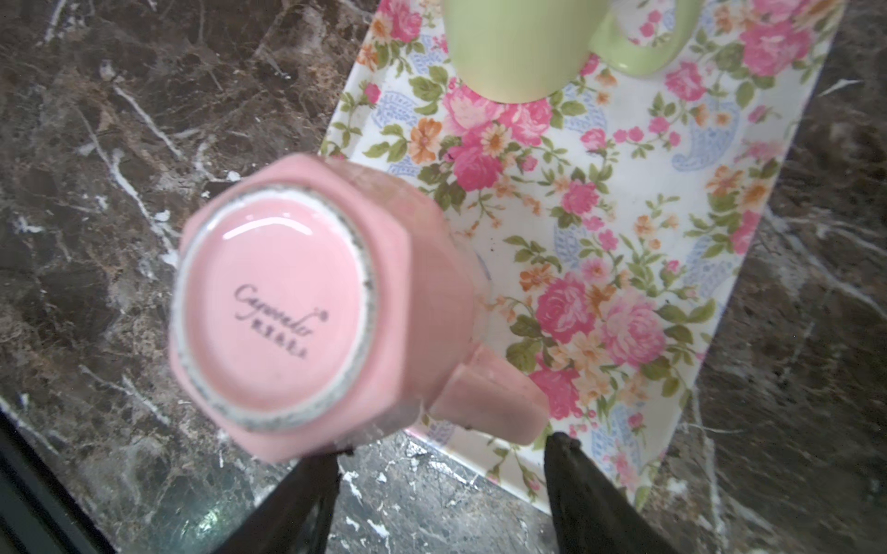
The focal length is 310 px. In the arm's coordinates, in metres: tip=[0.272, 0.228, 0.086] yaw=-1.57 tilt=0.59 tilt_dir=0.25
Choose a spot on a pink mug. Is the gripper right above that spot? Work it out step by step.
Pink mug: at (288, 312)
Spot straight below the gripper: (465, 391)
Offset right in the image ≈ -0.026 m
Offset up in the image ≈ 0.039 m
Image right, in the arm's axes = (cos(yaw), sin(yaw)) = (cos(-1.57), sin(-1.57)) = (0.001, -1.000)
Image up, in the arm's axes = (-sin(yaw), cos(yaw)) = (1.000, 0.001)
Move = offset right × image right + offset up × image up = -0.026 × (0.001, -1.000) + 0.039 × (1.000, 0.001) = (0.039, 0.026) m
New position = tip + move = (0.272, 0.228) + (0.039, 0.026) = (0.311, 0.254) m
Distance to move = √(0.039² + 0.026²) = 0.047 m
Lined up (within 0.02 m)? 0.047 ≥ 0.02, so no
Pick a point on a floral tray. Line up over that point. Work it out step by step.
Floral tray: at (623, 191)
Spot straight below the gripper: (465, 391)
Offset right in the image ≈ 0.081 m
Offset up in the image ≈ 0.098 m
Image right, in the arm's axes = (cos(yaw), sin(yaw)) = (cos(-1.57), sin(-1.57)) = (0.001, -1.000)
Image up, in the arm's axes = (-sin(yaw), cos(yaw)) = (1.000, 0.001)
Move = offset right × image right + offset up × image up = 0.081 × (0.001, -1.000) + 0.098 × (1.000, 0.001) = (0.098, -0.081) m
New position = tip + move = (0.272, 0.228) + (0.098, -0.081) = (0.370, 0.147) m
Distance to move = √(0.098² + (-0.081)²) = 0.127 m
Lined up to begin with (within 0.02 m)? 0.127 ≥ 0.02, so no
